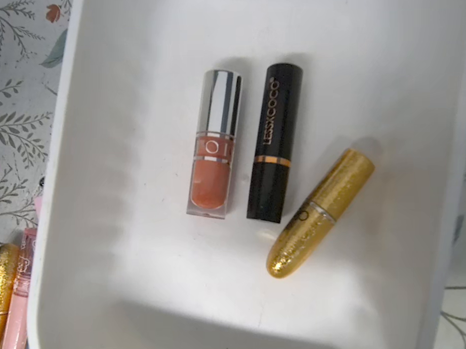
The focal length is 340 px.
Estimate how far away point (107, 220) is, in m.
0.199
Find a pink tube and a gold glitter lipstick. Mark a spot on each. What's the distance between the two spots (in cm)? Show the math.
Pink tube: at (15, 333), depth ≈ 22.0 cm
Gold glitter lipstick: at (326, 204), depth ≈ 18.0 cm
Gap in the image plane ≈ 20.1 cm
Depth gap = 22.0 − 18.0 = 4.0 cm
Distance = √(gap in the image plane² + depth gap²) = √(20.1² + 4.0²) = 20.5 cm
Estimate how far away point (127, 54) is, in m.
0.189
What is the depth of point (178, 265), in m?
0.210
